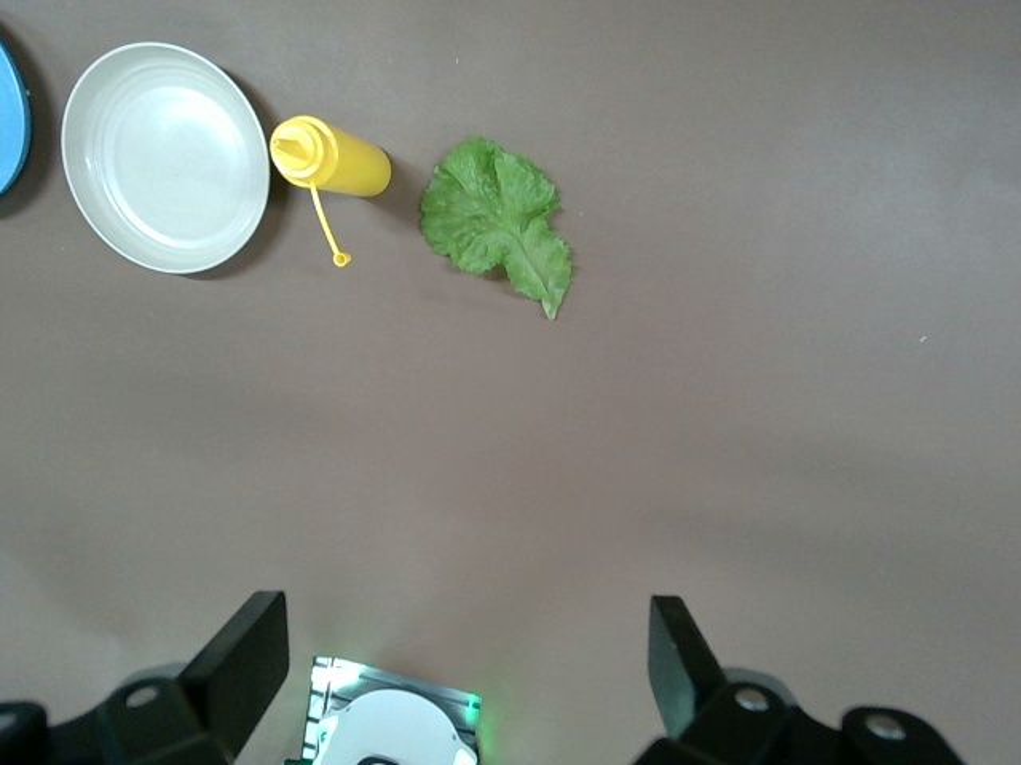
[INFO] greater camera distance (the lettuce, the yellow squeeze bottle): The lettuce.
[INFO] the lettuce span across: 14 cm.
